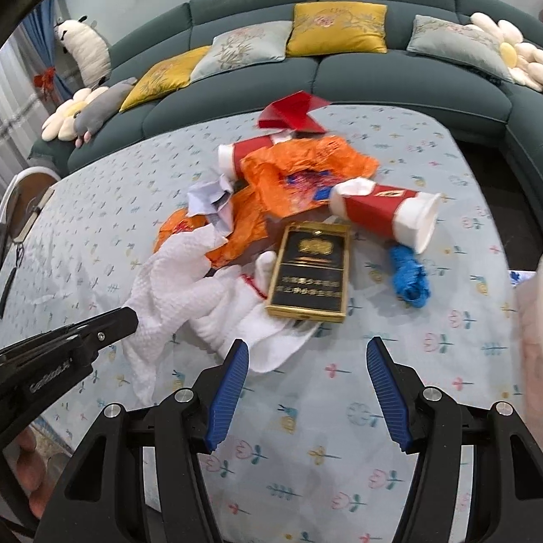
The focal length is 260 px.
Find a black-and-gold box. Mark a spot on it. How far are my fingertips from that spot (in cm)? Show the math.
Where the fingertips would meet: pixel (310, 352), depth ~ 12.9 cm
Black-and-gold box: pixel (309, 280), depth ~ 18.9 cm
Ahead = object depth - fingertip depth = 18.9 - 12.9 = 6.0 cm
Right of the fingertips ~ 0.0 cm
Down from the fingertips ~ -3.7 cm
Straight-line distance = sqrt(ahead**2 + right**2 + down**2) = sqrt(6.0**2 + 0.0**2 + (-3.7)**2) = 7.0 cm
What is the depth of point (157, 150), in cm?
40.2
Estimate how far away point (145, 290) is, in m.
0.157
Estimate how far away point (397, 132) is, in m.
0.315
